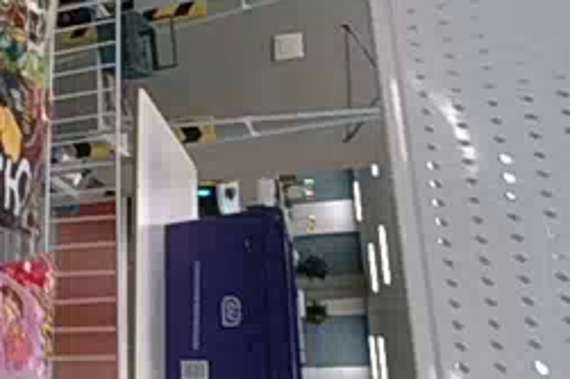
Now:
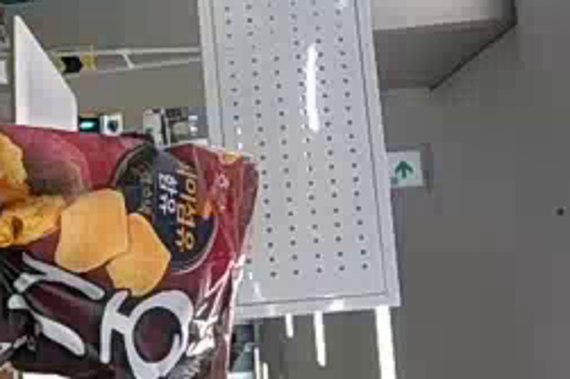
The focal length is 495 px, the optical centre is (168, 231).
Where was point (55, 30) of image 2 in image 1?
[175, 103]
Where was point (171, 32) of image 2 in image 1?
[295, 98]
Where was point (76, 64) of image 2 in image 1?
[195, 134]
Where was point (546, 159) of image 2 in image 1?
out of view
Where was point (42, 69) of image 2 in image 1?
[164, 141]
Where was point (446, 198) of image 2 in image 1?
out of view
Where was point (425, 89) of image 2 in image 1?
out of view
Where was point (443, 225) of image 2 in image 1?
out of view
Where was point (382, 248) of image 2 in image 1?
out of view
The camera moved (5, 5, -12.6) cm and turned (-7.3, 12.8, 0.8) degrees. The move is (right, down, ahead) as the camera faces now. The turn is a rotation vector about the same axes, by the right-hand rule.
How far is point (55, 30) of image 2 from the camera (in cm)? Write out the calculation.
Match in image 1: (175, 103)
Lens distortion: small
Without the rotation = (175, 103) rotated by (7.3, -12.8, -0.8) degrees = (58, 30)
Shift in x = 58 - 55 = 3 px, too small to triangulate
Depth ≈ 235.1 cm
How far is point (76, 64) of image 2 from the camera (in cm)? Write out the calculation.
Match in image 1: (195, 134)
Lens distortion: small
Without the rotation = (195, 134) rotated by (7.3, -12.8, -0.8) degrees = (81, 65)
Shift in x = 81 - 76 = 5 px, too small to triangulate
Depth ≈ 232.9 cm
